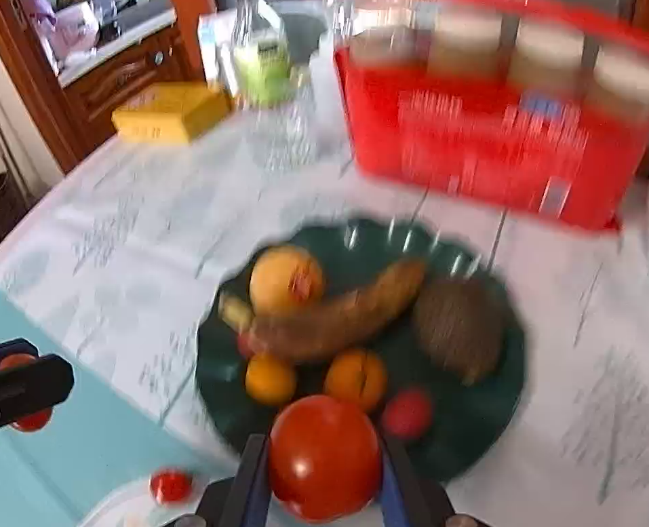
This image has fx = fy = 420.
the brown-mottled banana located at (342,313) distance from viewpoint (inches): 10.9
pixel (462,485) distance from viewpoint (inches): 9.0
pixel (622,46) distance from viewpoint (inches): 9.1
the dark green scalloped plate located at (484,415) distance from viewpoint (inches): 9.5
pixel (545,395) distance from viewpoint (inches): 10.3
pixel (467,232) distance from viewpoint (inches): 15.0
